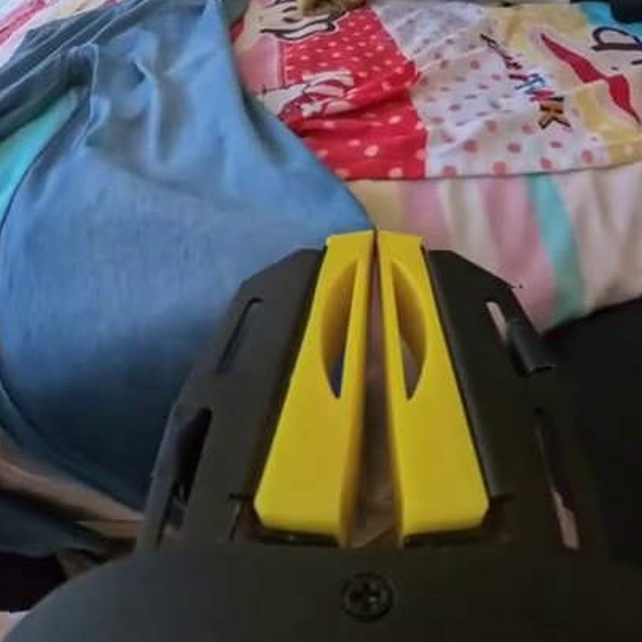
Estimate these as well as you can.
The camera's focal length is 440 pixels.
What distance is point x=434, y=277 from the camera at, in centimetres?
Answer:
10.0
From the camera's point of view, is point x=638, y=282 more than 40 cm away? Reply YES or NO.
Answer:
NO
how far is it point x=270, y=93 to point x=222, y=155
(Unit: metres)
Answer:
0.091
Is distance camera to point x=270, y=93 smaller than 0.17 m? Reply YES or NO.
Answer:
NO
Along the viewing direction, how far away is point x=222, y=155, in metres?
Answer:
0.278
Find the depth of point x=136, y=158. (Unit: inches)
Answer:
11.9
